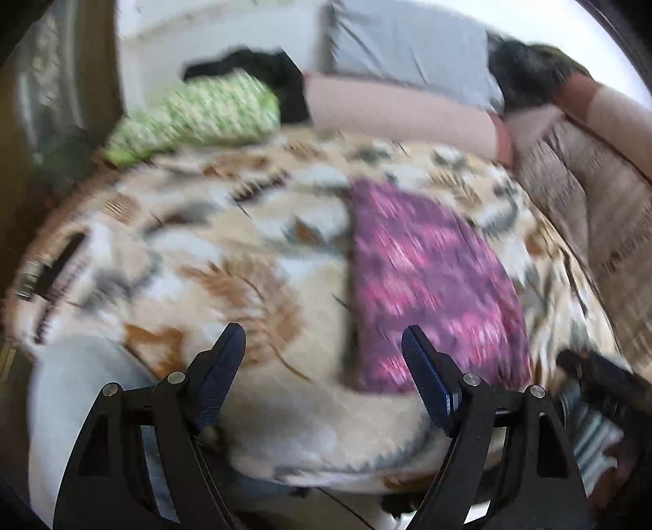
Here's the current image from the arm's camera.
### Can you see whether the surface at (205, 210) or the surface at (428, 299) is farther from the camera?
The surface at (205, 210).

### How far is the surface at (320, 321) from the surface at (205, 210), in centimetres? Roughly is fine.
28 cm.

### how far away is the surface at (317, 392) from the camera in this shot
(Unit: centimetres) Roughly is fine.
21 cm.

